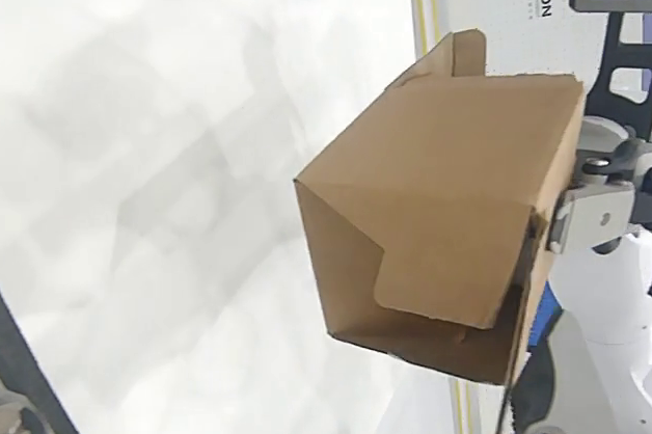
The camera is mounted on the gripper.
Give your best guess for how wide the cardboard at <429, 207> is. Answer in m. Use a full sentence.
The breadth of the cardboard at <429, 207> is about 0.083 metres.
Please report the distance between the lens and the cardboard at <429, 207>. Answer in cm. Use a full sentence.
Measured from the camera, the cardboard at <429, 207> is 15.6 centimetres away.
